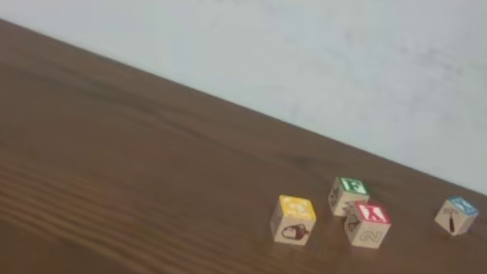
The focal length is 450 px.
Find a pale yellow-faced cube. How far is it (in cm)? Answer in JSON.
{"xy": [292, 220], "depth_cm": 38.6}
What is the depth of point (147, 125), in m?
0.496
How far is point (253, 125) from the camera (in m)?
0.577
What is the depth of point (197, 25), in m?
0.574
